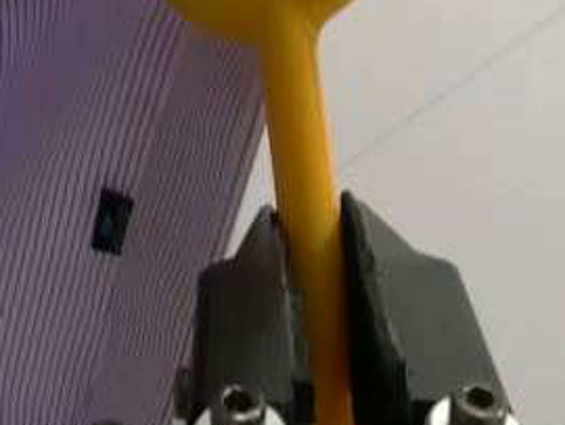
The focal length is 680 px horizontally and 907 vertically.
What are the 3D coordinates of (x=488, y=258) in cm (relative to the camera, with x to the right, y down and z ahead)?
(18.9, 3.3, 63.3)

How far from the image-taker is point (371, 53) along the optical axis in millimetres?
659

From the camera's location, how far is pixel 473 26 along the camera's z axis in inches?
25.72

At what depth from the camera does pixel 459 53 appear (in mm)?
652

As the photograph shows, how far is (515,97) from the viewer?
64.0 cm

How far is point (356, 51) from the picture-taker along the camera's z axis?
0.657m

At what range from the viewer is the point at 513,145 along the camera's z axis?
2.064 ft

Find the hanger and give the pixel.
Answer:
(300, 107)

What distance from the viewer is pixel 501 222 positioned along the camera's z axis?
2.074ft

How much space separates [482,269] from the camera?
0.624 m
